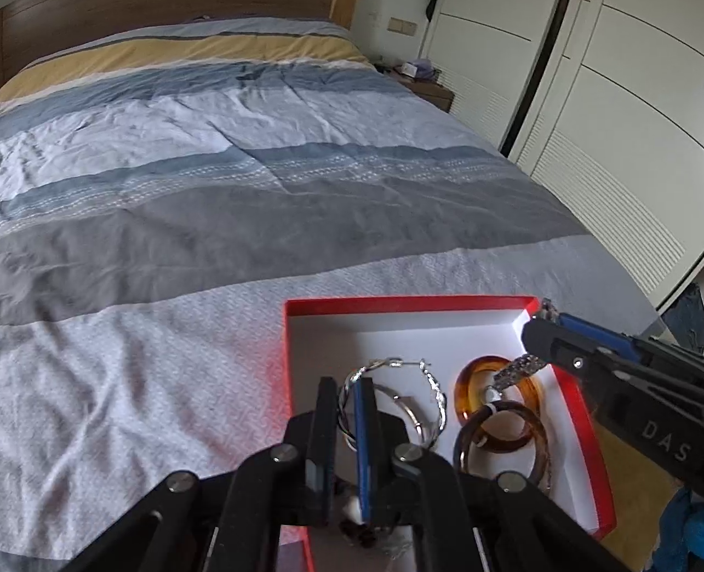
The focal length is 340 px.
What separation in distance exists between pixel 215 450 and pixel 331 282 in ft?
0.501

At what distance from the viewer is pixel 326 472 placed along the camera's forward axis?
0.236 ft

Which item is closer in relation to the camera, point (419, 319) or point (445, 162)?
point (419, 319)

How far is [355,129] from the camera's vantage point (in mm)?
537

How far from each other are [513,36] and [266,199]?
57.09 inches

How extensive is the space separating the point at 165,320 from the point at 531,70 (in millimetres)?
1505

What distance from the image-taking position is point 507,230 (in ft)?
1.277

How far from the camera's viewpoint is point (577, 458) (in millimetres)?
189

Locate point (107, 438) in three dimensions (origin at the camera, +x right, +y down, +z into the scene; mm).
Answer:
(-153, 93, 152)

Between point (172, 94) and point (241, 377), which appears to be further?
point (172, 94)

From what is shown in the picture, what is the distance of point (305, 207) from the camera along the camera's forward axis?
336mm

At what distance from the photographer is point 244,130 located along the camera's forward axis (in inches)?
18.04

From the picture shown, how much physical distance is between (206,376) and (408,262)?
0.634ft

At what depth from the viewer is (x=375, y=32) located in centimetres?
142.4

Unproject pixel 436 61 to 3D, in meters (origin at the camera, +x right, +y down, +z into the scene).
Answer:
(0.468, -1.246, 1.517)

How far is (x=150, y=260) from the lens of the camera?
0.251m

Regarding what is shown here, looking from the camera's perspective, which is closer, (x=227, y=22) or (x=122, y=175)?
(x=122, y=175)

